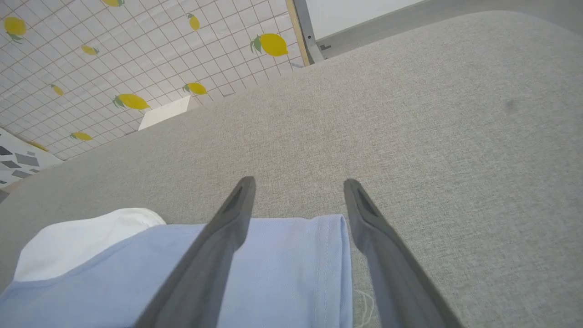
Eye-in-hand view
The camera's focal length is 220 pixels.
Prompt: Estimate, in the real 3D scene, the distance from the spot at (x=261, y=86) to the spot at (x=134, y=212). Answer in centimeters.
Response: 23 cm

Prompt: Estimate, in the real 3D scene, the distance from the spot at (x=265, y=235) to the spot at (x=473, y=268). Answer in centimeters.
Response: 14 cm

Prompt: Estimate, in the real 3D scene, the distance from the spot at (x=281, y=12) to the spot at (x=430, y=166). Answer in centimeters.
Response: 64 cm

